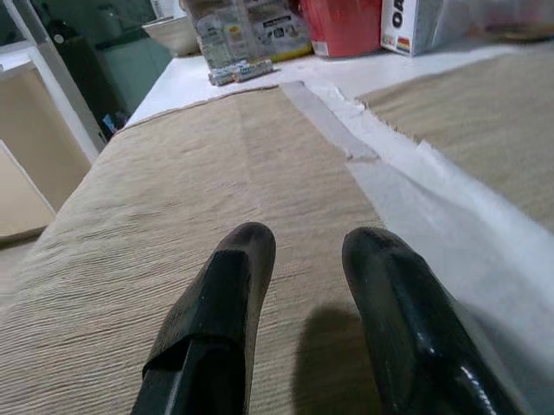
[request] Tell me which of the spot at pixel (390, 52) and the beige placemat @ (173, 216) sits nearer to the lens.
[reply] The beige placemat @ (173, 216) is closest.
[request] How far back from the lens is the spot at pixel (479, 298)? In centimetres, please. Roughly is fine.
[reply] Depth: 10 cm.
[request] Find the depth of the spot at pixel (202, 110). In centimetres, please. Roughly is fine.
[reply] Maybe 34 cm.
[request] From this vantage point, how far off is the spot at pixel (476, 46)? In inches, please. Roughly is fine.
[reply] The depth is 12 in.
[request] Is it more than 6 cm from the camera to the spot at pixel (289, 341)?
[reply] Yes
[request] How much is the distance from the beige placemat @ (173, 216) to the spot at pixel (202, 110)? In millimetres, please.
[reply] I'd say 186 mm.
